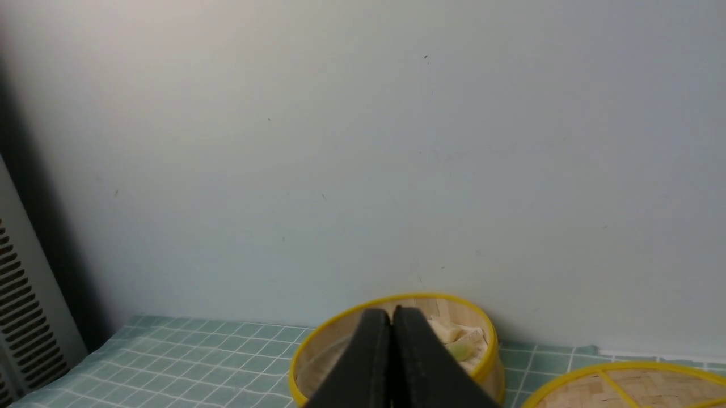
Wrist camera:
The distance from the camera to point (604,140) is fifty-six centimetres.
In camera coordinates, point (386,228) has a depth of seventy-three centimetres.
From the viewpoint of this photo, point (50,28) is eighty-seven centimetres away.
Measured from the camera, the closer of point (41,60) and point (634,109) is point (634,109).
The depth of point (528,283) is sixty-seven centimetres.
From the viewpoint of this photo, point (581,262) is sixty-three centimetres away.
